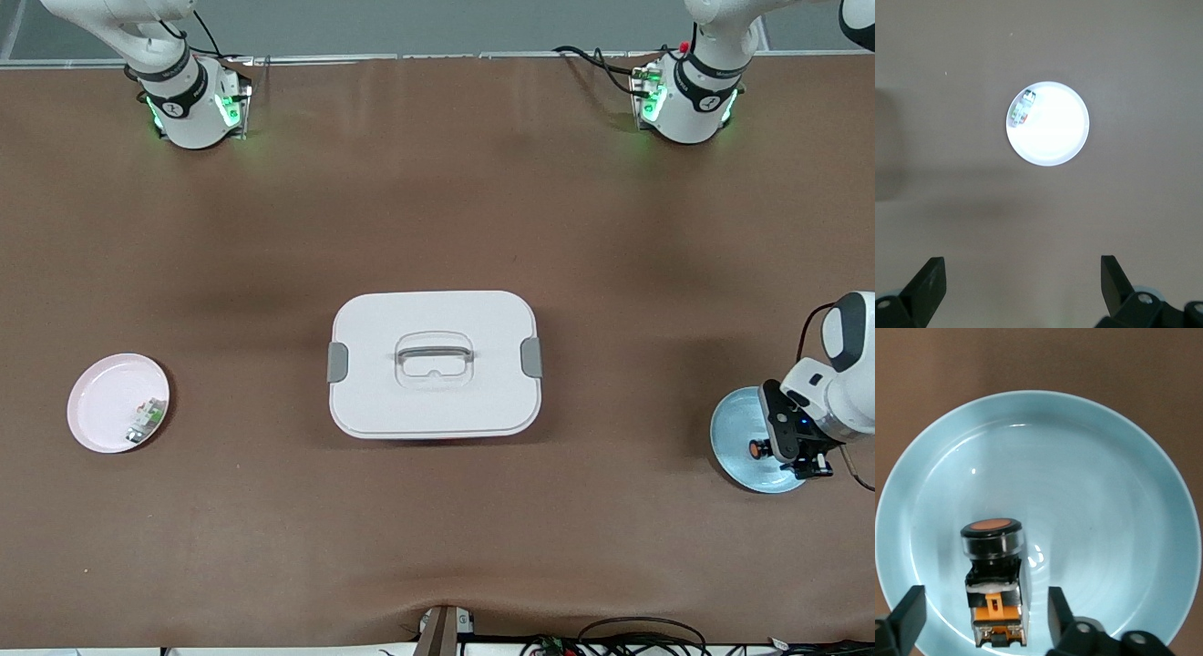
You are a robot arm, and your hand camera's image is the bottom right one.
Tell me how to nudge the arm so it's aiming right at the orange switch @ (993, 577). (in cm) Positive means right and up.
Answer:
(+0.5, +2.6)
